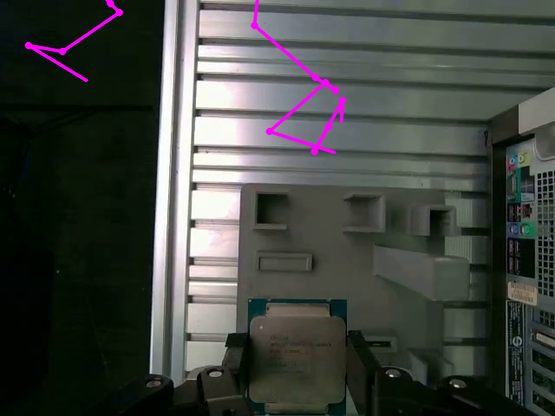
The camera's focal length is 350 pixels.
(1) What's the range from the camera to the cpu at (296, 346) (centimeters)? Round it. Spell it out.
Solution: fifteen centimetres
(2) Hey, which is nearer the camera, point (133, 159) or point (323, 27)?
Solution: point (323, 27)
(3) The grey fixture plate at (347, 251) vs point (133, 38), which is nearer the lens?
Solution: the grey fixture plate at (347, 251)
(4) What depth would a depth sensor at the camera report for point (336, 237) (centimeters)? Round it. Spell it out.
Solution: thirty-six centimetres
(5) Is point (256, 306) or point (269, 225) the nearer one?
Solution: point (256, 306)
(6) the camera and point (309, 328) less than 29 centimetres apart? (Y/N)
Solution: Y
